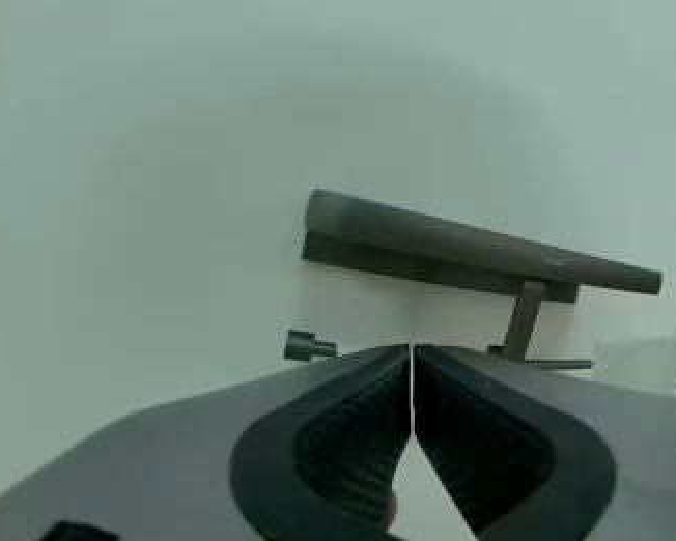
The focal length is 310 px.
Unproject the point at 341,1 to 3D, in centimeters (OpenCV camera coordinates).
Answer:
(-0.9, -25.0, 22.9)

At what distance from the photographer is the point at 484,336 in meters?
0.277

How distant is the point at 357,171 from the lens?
25.0 centimetres

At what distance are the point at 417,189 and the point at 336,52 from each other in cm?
14.4

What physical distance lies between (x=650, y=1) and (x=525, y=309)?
26.97 inches

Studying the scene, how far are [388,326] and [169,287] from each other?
0.180 metres

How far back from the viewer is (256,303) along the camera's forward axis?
257mm

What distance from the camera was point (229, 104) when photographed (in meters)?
0.235

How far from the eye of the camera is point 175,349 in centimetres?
25.6

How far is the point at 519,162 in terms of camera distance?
264mm

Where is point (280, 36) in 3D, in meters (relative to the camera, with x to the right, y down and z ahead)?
(-0.060, -0.200, 0.230)

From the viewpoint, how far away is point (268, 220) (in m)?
0.249

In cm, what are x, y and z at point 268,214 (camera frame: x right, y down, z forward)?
(-5.6, -4.3, 24.9)

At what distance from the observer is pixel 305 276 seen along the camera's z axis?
258mm

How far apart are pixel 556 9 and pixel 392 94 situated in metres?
0.287

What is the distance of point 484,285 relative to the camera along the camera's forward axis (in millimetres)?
266

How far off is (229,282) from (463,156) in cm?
23.0

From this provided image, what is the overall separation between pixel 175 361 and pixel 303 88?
24.9cm
